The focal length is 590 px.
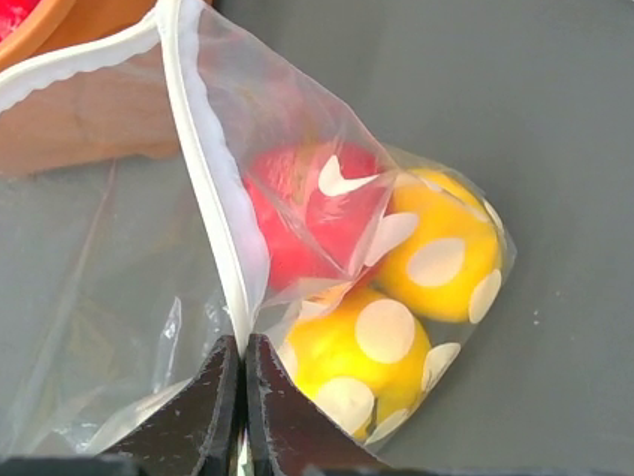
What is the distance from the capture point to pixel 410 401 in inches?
11.36

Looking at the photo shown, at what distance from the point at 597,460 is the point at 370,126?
23.2 centimetres

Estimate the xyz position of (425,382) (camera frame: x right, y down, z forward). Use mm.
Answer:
(52, 71, 289)

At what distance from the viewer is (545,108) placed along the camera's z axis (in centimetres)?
35.8

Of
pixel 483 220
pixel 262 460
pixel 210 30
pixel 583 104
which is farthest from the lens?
pixel 583 104

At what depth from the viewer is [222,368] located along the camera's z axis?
114mm

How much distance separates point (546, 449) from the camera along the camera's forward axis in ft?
0.998

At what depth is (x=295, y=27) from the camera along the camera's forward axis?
44.1 cm

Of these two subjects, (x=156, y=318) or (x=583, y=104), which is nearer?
(x=583, y=104)

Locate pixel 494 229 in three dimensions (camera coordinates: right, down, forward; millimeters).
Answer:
(85, -4, 293)

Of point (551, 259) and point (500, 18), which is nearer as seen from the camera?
point (551, 259)

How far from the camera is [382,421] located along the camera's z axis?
0.283 metres

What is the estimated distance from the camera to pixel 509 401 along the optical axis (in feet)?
1.040

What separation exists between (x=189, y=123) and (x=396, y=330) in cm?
17.7

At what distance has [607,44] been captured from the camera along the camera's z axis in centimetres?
35.7

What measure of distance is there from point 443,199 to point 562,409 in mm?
126

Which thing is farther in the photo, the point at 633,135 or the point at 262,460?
the point at 633,135

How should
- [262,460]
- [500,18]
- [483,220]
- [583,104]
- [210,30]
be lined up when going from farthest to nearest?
[500,18] > [583,104] > [483,220] > [210,30] > [262,460]

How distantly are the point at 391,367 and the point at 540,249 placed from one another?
11.8cm

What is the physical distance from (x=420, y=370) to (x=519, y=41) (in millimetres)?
218

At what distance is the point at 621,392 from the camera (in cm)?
30.1

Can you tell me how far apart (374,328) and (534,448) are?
4.29 inches

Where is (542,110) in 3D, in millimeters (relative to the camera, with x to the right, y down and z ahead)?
(130, -74, 358)
